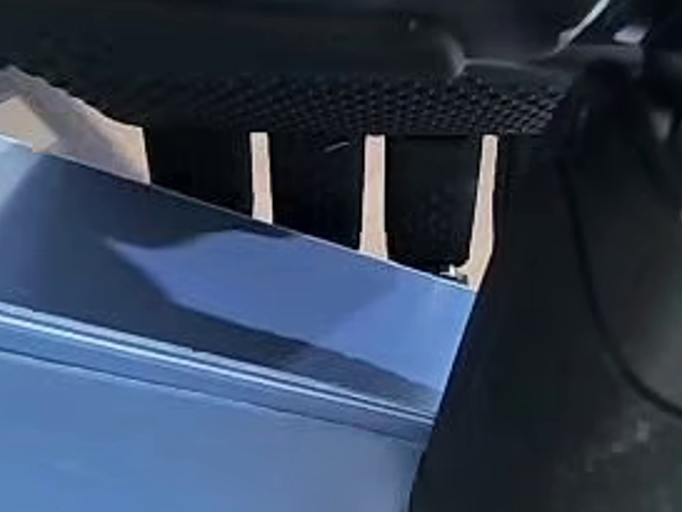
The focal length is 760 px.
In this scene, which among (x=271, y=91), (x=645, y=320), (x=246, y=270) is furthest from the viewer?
(x=246, y=270)

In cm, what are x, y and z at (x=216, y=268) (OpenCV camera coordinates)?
(-1.8, 0.2, 11.0)

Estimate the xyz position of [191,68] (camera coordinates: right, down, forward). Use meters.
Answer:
(-0.013, -0.017, 0.069)

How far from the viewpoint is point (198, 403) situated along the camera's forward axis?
0.10m

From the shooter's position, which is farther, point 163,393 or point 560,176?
point 163,393

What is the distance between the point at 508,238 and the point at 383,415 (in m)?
0.03

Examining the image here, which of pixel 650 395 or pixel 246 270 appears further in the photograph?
pixel 246 270

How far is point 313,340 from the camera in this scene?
4.11 inches

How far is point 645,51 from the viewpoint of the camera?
0.06m

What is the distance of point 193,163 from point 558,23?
0.262 ft

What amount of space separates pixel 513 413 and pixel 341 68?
34mm

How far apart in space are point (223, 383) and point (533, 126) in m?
0.05

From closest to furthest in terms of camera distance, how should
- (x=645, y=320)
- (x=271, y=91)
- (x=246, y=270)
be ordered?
(x=645, y=320) → (x=271, y=91) → (x=246, y=270)

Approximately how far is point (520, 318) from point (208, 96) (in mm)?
46

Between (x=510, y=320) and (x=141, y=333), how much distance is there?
0.162 feet

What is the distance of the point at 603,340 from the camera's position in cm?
6.0

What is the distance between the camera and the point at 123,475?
0.10 metres

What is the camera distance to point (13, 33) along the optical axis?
0.219ft

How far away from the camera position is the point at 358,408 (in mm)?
96

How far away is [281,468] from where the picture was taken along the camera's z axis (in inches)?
3.90

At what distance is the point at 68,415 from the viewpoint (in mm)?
98

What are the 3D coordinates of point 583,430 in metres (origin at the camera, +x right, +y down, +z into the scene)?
(0.020, 0.015, 0.062)

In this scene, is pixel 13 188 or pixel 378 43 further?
pixel 13 188
